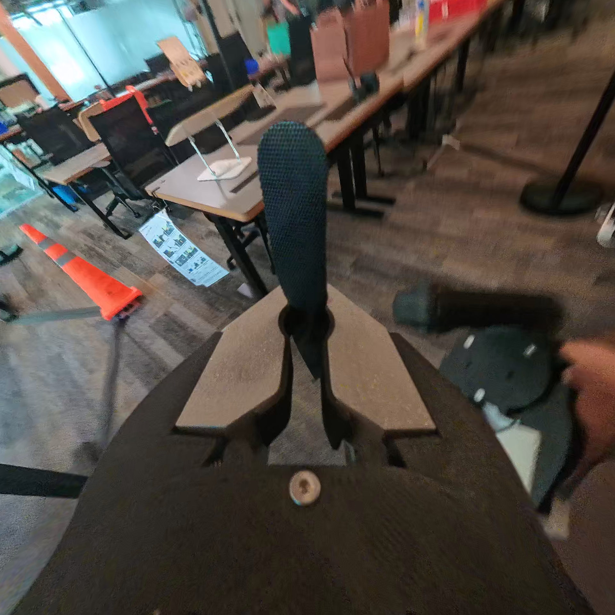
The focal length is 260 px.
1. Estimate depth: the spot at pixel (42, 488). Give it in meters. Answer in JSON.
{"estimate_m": 0.972}
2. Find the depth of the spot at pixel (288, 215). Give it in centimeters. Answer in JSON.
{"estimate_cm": 7.2}
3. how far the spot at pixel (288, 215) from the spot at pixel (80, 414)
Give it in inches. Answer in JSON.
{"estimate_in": 79.5}
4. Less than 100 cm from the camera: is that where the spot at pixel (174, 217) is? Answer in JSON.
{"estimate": false}
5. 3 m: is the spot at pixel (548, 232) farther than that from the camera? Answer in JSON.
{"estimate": false}
